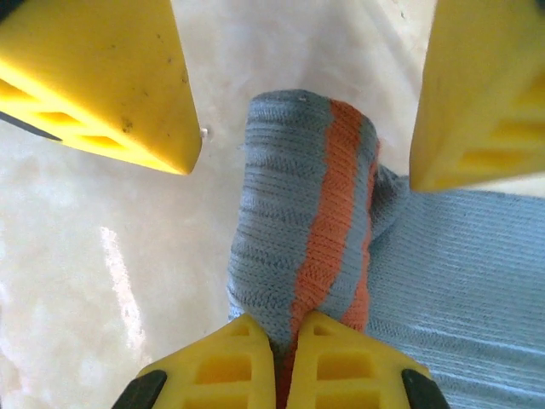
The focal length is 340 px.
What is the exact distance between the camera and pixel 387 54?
5.72 inches

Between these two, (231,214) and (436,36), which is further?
(231,214)

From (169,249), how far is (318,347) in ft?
0.22

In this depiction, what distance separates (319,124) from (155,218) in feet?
0.23

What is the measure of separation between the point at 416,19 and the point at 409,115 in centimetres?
5.1

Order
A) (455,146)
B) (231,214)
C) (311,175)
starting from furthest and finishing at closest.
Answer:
(231,214)
(311,175)
(455,146)

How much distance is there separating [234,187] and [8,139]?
0.09 m

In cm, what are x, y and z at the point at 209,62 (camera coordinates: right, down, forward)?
(-2.6, -6.1, 14.0)

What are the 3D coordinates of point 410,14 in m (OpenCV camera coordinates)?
(0.063, -0.089, 0.152)

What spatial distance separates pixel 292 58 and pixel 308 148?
2.97 inches

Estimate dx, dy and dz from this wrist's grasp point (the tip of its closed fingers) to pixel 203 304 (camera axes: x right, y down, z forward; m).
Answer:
(-0.024, -0.002, 0.021)

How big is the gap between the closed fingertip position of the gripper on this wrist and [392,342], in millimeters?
46

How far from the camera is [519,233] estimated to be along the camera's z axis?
124mm

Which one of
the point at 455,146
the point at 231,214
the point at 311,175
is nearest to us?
the point at 455,146

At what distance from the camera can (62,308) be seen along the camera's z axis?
0.367ft

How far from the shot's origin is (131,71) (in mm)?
73

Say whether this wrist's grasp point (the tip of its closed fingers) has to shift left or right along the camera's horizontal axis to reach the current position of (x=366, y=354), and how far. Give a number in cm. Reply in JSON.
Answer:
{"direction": "right", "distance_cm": 1.9}

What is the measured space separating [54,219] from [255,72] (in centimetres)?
9.6

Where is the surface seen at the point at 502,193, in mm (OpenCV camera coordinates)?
(88, -5, 127)

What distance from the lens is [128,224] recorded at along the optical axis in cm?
12.0

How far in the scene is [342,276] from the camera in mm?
89

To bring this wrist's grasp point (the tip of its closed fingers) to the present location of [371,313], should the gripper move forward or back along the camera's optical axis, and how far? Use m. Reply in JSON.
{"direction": "forward", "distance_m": 0.022}

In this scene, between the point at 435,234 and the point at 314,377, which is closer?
the point at 314,377

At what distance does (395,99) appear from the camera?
13.9cm

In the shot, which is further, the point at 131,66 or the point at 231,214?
the point at 231,214

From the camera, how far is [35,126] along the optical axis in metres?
0.07

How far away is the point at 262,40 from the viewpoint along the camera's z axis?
5.69 inches
